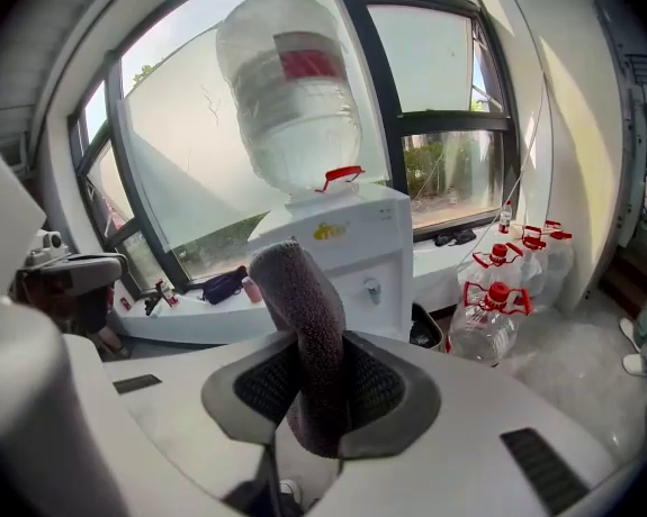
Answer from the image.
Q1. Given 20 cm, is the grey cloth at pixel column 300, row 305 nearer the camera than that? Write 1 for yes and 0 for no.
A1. 1

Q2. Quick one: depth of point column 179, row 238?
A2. Its depth is about 104.1 cm.

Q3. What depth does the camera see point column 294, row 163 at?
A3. 27.7 cm.

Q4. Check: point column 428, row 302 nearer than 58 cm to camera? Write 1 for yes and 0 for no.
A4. 0

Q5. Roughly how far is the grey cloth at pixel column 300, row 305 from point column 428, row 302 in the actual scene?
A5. About 94.2 cm.

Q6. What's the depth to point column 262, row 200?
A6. I'd estimate 92.3 cm.

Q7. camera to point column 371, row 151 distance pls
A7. Somewhere near 73.2 cm.

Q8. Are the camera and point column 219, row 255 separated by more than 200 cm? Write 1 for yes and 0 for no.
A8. 0

